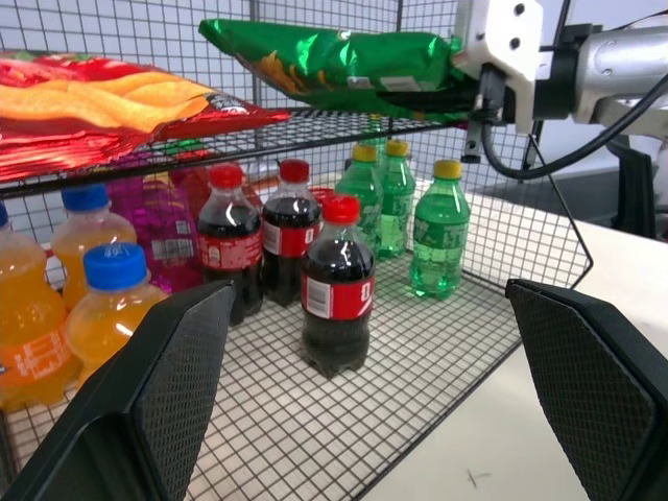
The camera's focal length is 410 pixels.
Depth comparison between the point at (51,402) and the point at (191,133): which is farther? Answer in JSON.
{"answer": "point at (51,402)"}
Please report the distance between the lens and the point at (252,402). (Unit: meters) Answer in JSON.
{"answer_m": 0.323}
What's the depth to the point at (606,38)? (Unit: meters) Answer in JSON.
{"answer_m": 0.246}
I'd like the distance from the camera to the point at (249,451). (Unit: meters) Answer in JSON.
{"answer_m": 0.283}
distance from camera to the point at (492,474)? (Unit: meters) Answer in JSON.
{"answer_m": 0.273}
